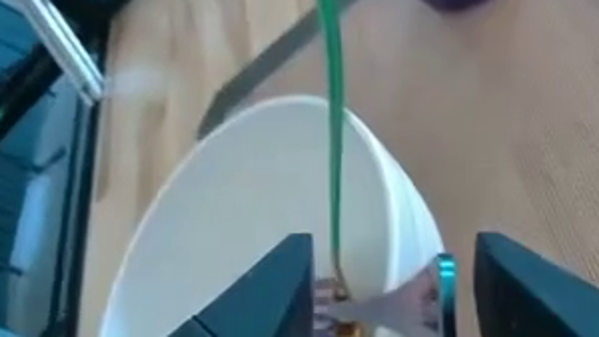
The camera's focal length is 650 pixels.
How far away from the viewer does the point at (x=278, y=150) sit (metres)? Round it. It's about 0.27 m away.
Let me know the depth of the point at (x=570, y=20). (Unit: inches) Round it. Close to 10 in.
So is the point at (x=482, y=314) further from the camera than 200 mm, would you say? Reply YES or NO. NO
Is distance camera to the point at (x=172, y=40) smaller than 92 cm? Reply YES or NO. YES
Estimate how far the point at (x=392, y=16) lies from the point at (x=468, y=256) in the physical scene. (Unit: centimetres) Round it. I get 15 cm.
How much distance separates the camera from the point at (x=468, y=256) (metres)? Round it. Roughly 0.24 m from the viewpoint.
